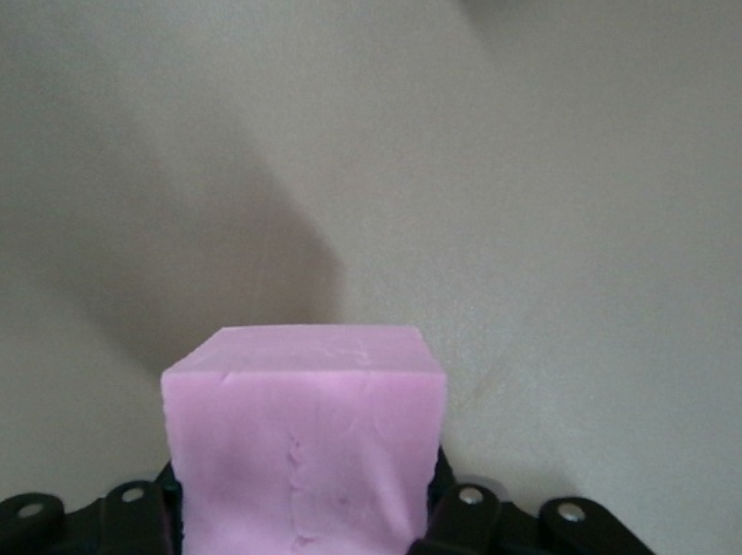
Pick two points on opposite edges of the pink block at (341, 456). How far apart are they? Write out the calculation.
Real size ≈ 5.9 cm
Opposite edges: (172, 456), (435, 456)
Apparent size = 435 − 172 = 263 px
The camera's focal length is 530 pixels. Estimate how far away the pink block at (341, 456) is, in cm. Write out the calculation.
Depth = focal length × real size ÷ apparent size = 530 × 5.9 ÷ 263 = 11.9 cm
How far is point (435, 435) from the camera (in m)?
0.119
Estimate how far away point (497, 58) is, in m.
0.209
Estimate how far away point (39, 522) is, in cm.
10.3
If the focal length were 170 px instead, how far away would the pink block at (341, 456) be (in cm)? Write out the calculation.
Depth = focal length × real size ÷ apparent size = 170 × 5.9 ÷ 263 = 3.8 cm
